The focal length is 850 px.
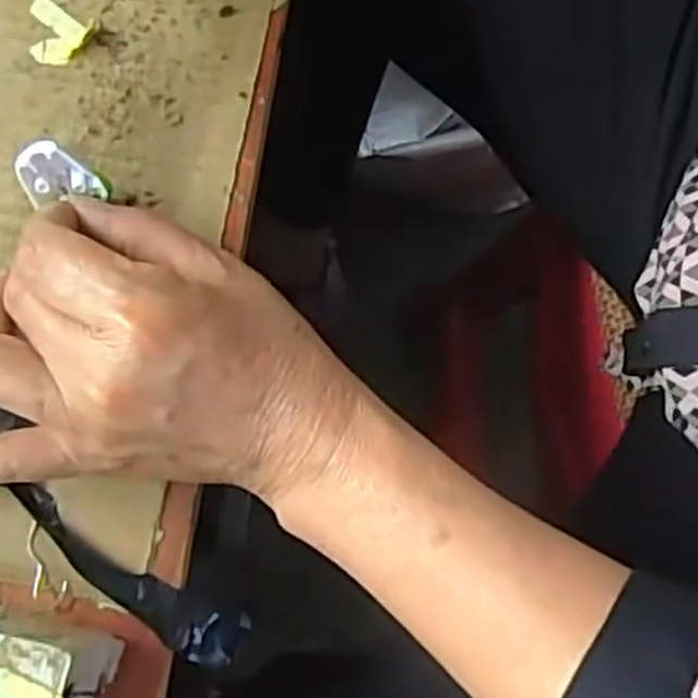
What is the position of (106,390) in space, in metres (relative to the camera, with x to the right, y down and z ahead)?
(-0.070, 0.012, 0.244)

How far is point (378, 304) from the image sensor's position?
0.939 meters

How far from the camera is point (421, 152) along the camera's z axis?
2.483ft

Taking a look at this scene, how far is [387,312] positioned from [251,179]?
614mm

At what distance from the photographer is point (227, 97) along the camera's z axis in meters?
0.338

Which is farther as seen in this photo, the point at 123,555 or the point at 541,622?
the point at 123,555

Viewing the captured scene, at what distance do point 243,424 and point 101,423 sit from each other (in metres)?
0.043

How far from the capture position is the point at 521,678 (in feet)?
0.883

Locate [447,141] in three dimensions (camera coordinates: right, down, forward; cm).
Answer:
(8.9, -18.9, 76.0)

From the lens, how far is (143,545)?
0.297 metres

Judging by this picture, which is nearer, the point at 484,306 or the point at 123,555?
the point at 123,555

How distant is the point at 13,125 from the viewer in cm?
33.0

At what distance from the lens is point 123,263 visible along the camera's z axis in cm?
24.5

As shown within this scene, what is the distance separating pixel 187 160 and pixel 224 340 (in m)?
0.107

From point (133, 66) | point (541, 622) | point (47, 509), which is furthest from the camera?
point (133, 66)

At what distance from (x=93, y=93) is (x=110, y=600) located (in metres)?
0.196

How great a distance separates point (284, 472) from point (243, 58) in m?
0.175

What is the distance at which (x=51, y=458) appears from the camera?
26.1cm

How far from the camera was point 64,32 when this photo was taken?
0.340m

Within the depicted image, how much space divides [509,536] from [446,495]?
24 mm

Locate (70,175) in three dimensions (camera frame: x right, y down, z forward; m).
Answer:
(-0.101, -0.063, 0.296)

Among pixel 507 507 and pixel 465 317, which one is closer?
pixel 507 507

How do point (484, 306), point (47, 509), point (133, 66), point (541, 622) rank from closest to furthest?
point (541, 622) < point (47, 509) < point (133, 66) < point (484, 306)
